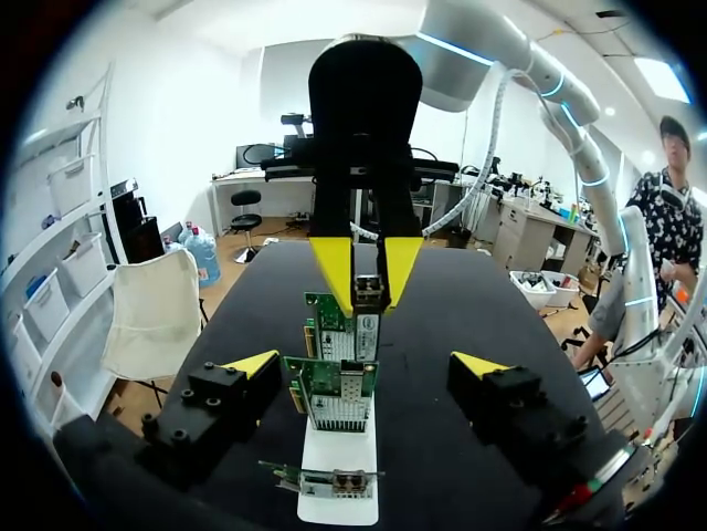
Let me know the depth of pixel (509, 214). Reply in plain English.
From the viewpoint of this photo, pixel (509, 214) is 1684 millimetres away.
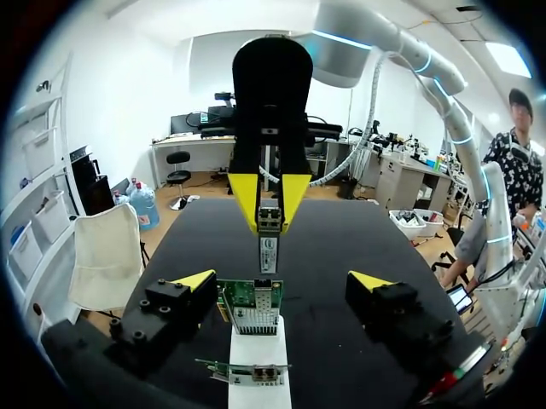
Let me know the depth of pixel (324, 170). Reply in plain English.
From the viewpoint of this photo, pixel (324, 170) is 2647 millimetres away.
